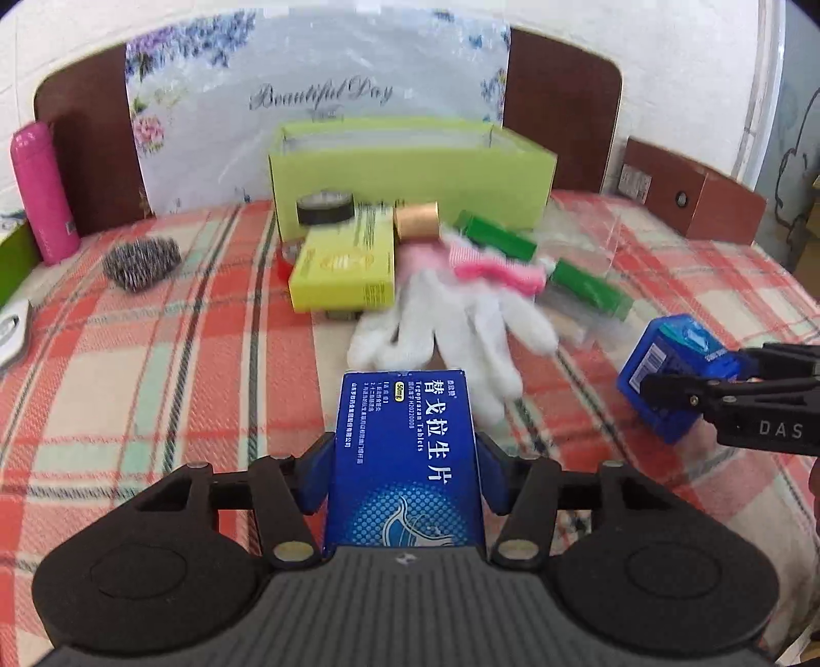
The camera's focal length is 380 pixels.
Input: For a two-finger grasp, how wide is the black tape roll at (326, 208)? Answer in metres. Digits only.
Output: 0.046
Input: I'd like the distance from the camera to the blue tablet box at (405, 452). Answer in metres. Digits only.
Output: 0.135
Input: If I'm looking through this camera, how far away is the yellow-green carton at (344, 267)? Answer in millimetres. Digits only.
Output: 240
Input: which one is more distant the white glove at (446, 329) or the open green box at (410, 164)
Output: open green box
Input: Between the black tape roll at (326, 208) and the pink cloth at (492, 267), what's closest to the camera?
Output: pink cloth
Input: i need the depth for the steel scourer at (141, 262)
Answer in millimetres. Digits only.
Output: 261
